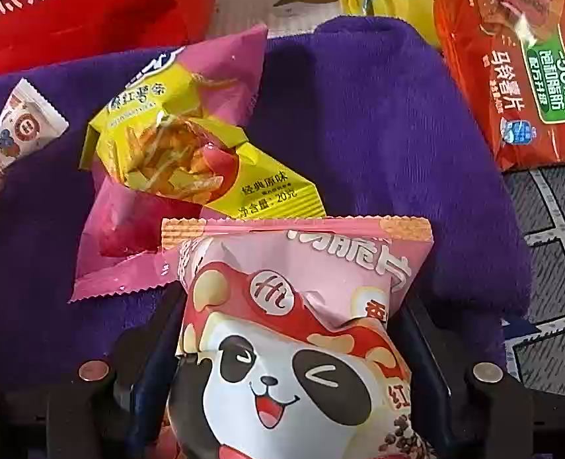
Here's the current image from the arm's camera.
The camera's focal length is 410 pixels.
The z-distance from the camera to the pink panda packet at (297, 360) is 75 millimetres.
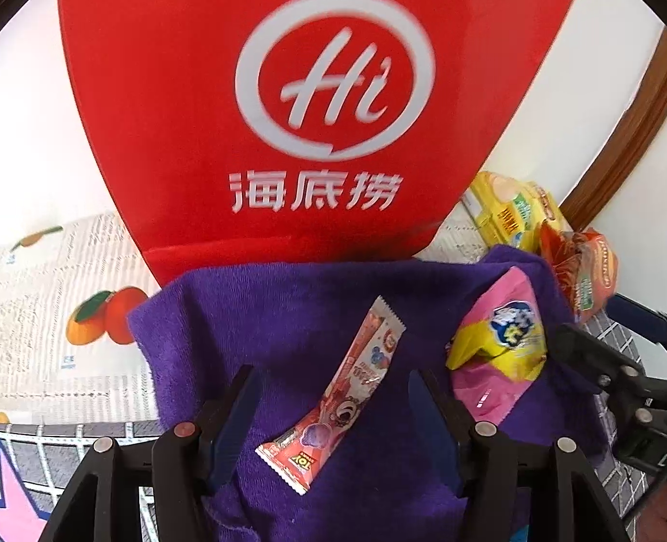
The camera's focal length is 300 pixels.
The z-distance from the camera to the tall red bag at (253, 120) is 112 millimetres.
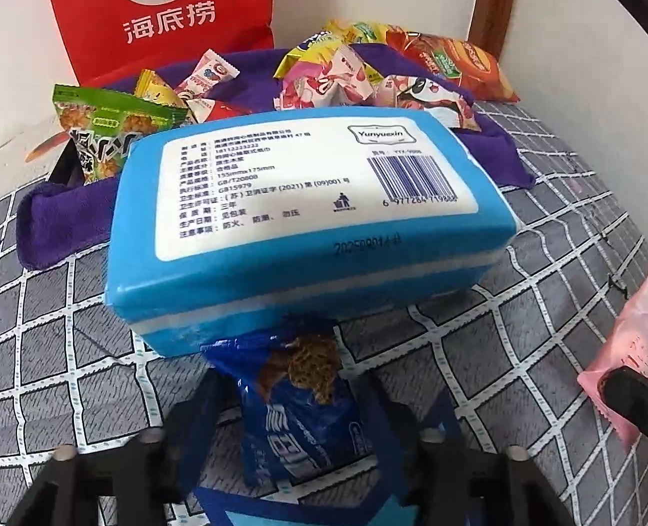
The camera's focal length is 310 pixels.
The z-distance from the camera to the green snack packet at (111, 126) is 113 millimetres.
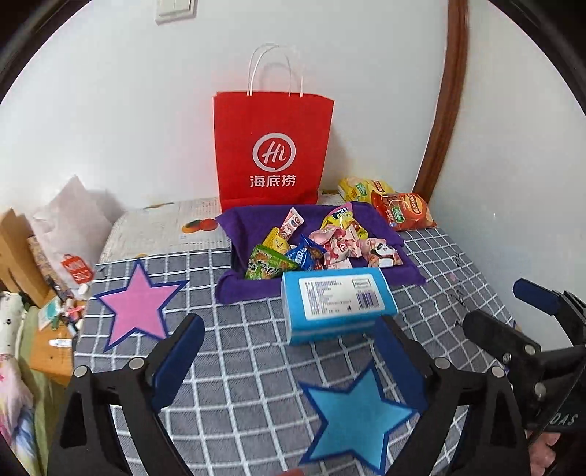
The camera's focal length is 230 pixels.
The z-distance from the camera to the red paper bag at (273, 147) is 395 millimetres.
